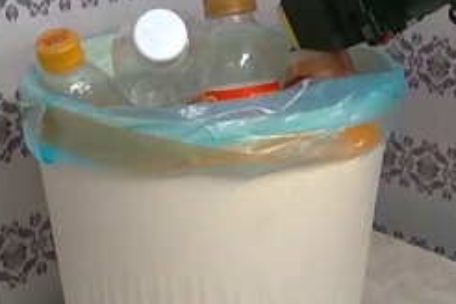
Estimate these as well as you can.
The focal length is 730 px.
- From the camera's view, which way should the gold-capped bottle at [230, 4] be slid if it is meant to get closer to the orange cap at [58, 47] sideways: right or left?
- Left
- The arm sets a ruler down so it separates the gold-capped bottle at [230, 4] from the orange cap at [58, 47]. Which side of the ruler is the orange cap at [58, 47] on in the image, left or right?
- Left
